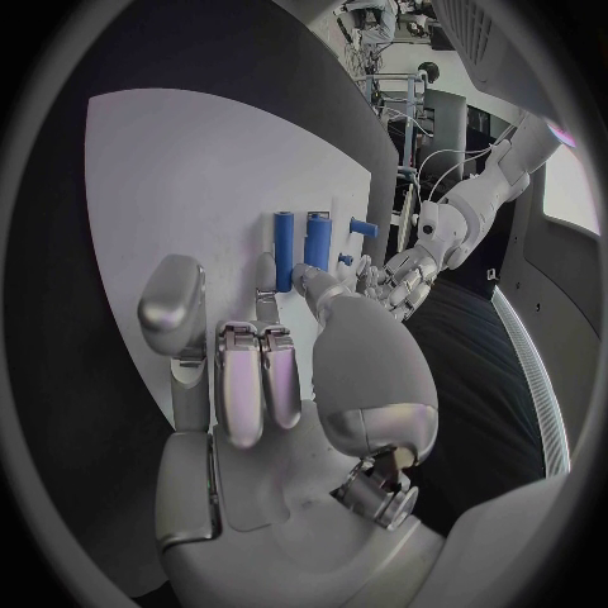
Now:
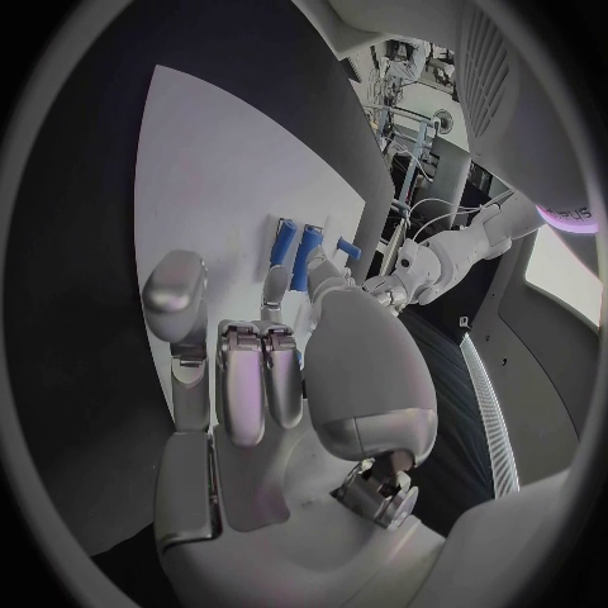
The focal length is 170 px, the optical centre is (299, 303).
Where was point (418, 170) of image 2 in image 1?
[416, 129]
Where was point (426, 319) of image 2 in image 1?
[454, 282]
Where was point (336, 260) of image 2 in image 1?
[350, 245]
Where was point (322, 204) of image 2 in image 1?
[325, 186]
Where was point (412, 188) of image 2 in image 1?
[414, 149]
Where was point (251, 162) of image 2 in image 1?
[230, 160]
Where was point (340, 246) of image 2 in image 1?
[353, 228]
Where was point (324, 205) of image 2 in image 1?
[328, 187]
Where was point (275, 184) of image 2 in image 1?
[265, 176]
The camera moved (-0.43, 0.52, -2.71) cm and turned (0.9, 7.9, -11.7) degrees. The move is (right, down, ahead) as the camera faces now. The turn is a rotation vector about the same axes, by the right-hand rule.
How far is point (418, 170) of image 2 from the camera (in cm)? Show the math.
Same point in image 1: (416, 129)
Lens distortion: too large to triangulate
Depth by eye ≈ 101.9 cm
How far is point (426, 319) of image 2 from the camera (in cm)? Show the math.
Same point in image 1: (454, 282)
Lens distortion: too large to triangulate
Depth by eye ≈ 239.7 cm
